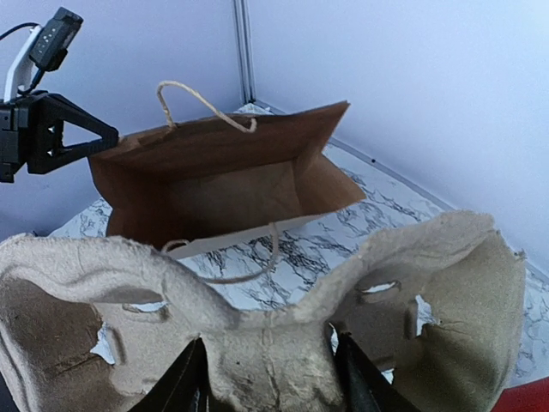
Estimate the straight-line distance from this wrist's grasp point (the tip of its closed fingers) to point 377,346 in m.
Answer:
0.039

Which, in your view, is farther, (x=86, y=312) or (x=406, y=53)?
(x=406, y=53)

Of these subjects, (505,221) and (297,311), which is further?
(505,221)

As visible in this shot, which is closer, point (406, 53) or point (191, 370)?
point (191, 370)

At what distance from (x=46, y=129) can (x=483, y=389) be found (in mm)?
323

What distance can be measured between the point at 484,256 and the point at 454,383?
52mm

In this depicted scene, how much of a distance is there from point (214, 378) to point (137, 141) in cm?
23.8

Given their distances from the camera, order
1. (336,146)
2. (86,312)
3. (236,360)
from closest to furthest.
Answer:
(236,360)
(86,312)
(336,146)

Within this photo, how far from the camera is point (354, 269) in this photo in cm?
7.0

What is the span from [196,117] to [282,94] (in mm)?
252

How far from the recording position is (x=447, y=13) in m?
0.358

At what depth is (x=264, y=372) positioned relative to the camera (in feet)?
0.209

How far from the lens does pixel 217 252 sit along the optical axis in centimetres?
53.1

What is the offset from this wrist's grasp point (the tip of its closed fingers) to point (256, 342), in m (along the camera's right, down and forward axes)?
(-0.004, -0.018, -0.027)

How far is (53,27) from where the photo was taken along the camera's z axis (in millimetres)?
166

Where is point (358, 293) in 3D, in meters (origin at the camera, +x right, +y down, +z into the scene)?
(0.029, 0.029, 0.088)

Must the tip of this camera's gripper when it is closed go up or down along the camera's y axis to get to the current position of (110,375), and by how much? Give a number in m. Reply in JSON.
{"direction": "down", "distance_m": 0.020}

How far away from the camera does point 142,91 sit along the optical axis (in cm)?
63.7

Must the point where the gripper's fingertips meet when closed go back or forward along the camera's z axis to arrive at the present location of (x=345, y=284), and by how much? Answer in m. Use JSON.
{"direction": "back", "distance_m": 0.024}

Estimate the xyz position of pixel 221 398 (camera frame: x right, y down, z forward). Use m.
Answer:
(-0.011, 0.047, 0.061)

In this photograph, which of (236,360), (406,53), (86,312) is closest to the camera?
(236,360)

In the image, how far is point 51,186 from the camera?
0.568m

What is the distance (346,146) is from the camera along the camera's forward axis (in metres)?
0.708

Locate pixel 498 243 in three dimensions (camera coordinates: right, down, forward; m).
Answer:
(0.077, 0.013, 0.077)

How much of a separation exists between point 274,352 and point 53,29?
0.878ft

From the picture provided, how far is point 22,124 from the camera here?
0.552 feet

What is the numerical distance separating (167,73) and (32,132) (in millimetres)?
541
